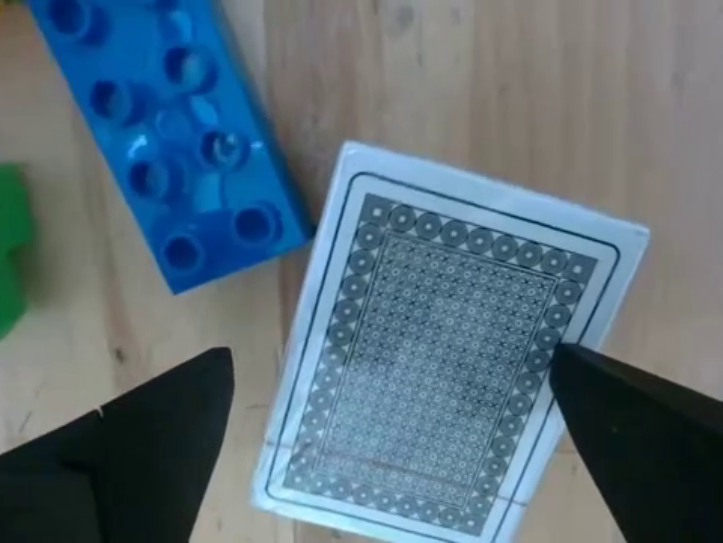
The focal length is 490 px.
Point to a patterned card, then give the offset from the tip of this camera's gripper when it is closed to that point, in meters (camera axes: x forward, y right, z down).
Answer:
(451, 347), offset (-0.005, 0.012, -0.004)

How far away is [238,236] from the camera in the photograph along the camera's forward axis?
0.107 meters

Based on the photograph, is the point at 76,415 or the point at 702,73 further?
the point at 76,415

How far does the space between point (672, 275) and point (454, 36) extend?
0.246 ft

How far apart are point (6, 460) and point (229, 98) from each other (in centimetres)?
7.5

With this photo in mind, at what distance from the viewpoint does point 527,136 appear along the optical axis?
10.8 centimetres

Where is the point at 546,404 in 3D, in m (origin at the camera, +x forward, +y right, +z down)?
(0.109, 0.041, 0.030)

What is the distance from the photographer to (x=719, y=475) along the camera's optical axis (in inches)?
2.61

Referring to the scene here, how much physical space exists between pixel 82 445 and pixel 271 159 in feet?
0.213

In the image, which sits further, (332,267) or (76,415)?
(76,415)

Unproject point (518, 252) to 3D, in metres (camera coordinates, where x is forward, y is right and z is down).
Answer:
(0.098, 0.031, -0.004)

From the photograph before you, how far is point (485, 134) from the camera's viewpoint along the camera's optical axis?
4.24 inches

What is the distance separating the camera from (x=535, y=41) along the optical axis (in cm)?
10.2

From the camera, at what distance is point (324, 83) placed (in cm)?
10.5

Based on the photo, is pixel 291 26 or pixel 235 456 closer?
pixel 291 26

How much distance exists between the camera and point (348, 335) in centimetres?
10.4

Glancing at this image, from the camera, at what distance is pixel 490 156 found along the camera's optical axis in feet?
0.357
